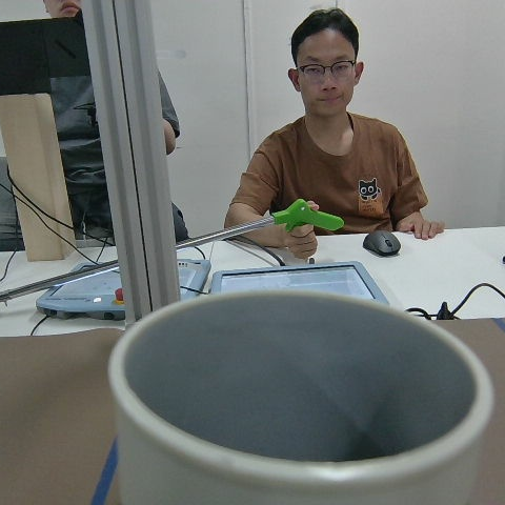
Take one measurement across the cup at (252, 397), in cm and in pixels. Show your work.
True size ≈ 8.1 cm
Edge pixels: (115, 397), (491, 397)
Apparent size = 491 - 115 = 376 px
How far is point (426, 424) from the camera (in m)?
0.126
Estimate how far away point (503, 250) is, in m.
1.094
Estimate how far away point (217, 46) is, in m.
2.258
